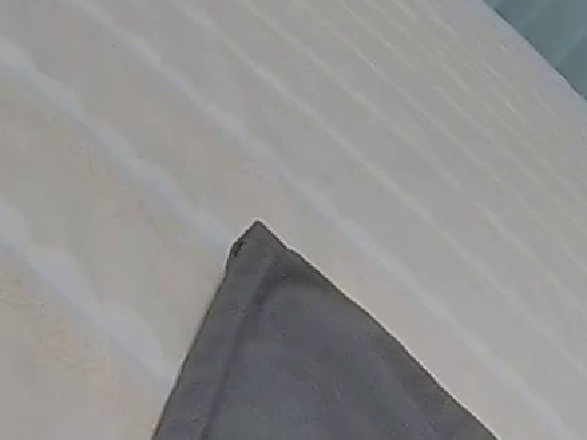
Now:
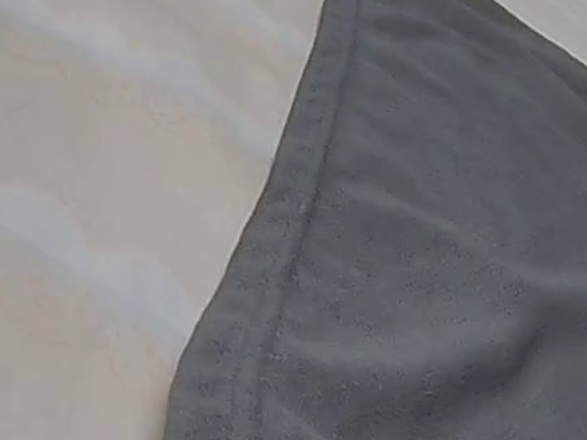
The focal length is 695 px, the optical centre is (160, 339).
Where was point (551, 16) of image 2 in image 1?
[507, 331]
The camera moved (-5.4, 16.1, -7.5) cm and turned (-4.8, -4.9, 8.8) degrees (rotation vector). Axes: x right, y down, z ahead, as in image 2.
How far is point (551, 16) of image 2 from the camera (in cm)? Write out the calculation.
Same point in image 1: (507, 331)
Lens distortion: too large to triangulate
Depth by eye ~ 42.3 cm
